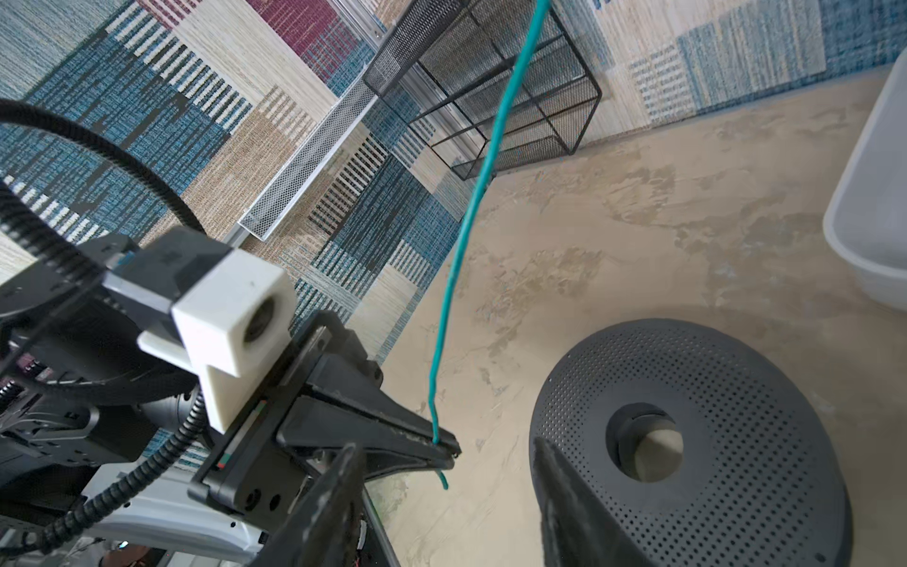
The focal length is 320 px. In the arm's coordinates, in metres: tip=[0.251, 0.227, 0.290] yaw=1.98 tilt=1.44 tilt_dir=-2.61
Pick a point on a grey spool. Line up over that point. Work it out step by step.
Grey spool: pixel (751, 504)
Where the gripper would land: below the picture
Error right in the picture ≈ 0.055 m
Error up in the picture ≈ 0.029 m
Picture right, in the arm's axes = (cos(yaw), sin(yaw)) = (cos(1.98), sin(1.98)) = (-0.398, 0.917)
Picture up, in the arm's axes = (-sin(yaw), cos(yaw)) = (-0.917, -0.398)
Move = error right × picture right + error up × picture up = 0.055 × (-0.398, 0.917) + 0.029 × (-0.917, -0.398) = (-0.048, 0.039) m
Target = tip + move = (0.251, 0.227) + (-0.048, 0.039) = (0.203, 0.266) m
Distance to move = √((-0.048)² + 0.039²) = 0.062 m
Lined up before the move (within 0.02 m)? 0.062 ≥ 0.02, so no
